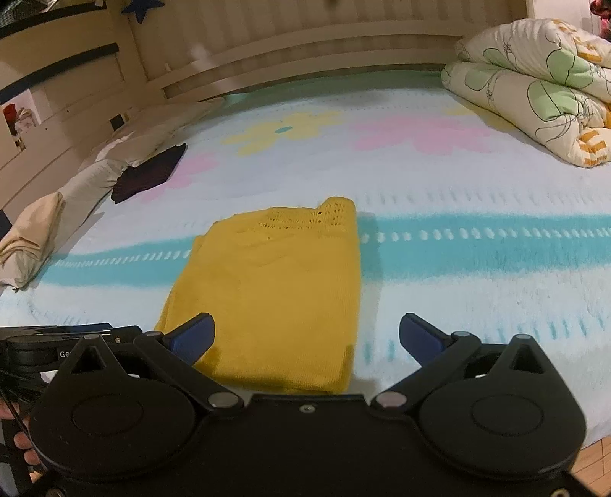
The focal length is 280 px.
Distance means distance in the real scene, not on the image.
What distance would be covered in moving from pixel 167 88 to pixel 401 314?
1.461 metres

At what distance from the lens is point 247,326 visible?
0.746ft

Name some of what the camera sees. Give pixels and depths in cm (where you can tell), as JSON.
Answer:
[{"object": "bed", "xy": [477, 291], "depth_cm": 22.2}, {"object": "rolled floral quilt", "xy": [542, 99]}]

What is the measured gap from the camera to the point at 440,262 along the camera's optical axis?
0.257 m

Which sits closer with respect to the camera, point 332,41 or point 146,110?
point 332,41

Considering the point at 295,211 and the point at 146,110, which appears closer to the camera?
the point at 295,211

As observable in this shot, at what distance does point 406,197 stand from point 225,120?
2.573 ft

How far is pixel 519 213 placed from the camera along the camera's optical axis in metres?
0.276

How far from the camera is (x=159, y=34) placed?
908 millimetres

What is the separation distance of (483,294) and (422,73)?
1003 millimetres

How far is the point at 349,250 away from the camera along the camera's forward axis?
260 millimetres

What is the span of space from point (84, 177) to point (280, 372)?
0.836m

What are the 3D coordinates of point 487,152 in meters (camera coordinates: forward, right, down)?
(0.398, 0.306, -0.178)

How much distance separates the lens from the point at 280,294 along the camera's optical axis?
24.2 cm

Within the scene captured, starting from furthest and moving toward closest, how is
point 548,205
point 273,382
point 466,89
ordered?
point 466,89, point 548,205, point 273,382

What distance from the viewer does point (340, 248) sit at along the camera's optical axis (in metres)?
0.264

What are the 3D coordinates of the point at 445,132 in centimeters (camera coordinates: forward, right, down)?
(48.0, 26.6, -24.4)

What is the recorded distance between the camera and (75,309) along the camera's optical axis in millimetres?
332
